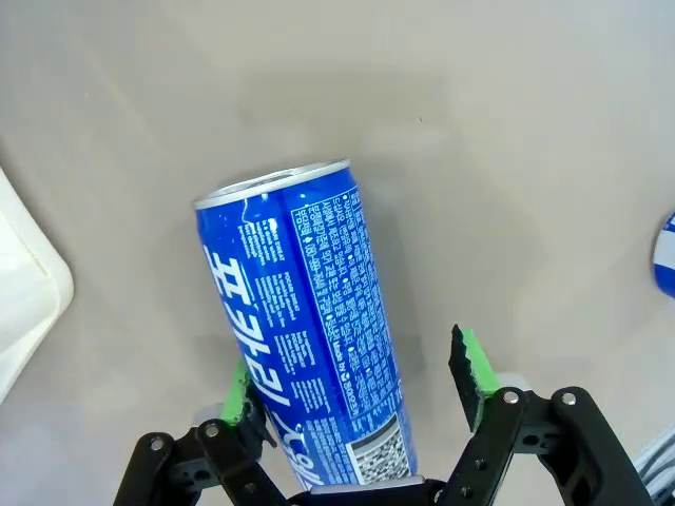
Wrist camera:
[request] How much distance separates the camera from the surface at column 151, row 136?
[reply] around 0.133 meters
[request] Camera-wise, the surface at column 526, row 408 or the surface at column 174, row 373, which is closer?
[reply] the surface at column 526, row 408
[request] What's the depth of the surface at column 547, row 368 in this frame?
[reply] around 0.168 meters
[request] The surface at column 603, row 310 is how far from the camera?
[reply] around 0.160 meters
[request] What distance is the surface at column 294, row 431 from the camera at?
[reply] around 0.116 meters
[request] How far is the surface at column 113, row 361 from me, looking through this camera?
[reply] around 0.162 meters
